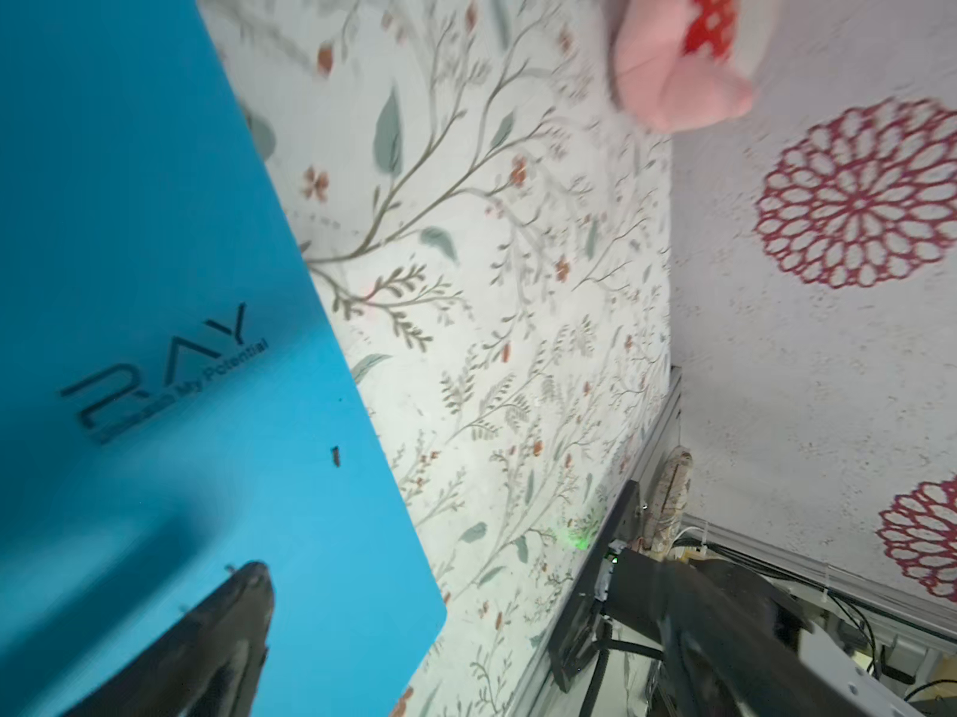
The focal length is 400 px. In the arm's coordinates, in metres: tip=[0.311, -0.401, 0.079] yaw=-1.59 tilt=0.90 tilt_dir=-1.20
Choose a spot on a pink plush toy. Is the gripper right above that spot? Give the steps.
Pink plush toy: at (688, 46)
Where the gripper would land: (324, 498)
Error right in the image: about 0.250 m
Error up in the image: about 0.210 m
Image right, in the arm's axes = (cos(yaw), sin(yaw)) = (cos(-1.59), sin(-1.59)) = (-0.019, -1.000)
Image up, in the arm's axes = (-sin(yaw), cos(yaw)) = (1.000, -0.019)
Move = error right * image right + error up * image up = 0.250 * (-0.019, -1.000) + 0.210 * (1.000, -0.019) = (0.205, -0.254) m
Target = tip + move = (0.311, -0.401) + (0.205, -0.254) = (0.516, -0.655) m
Length of the move = sqrt(0.205^2 + (-0.254)^2) = 0.326 m
Lined up (within 0.02 m)? 0.326 >= 0.02, so no
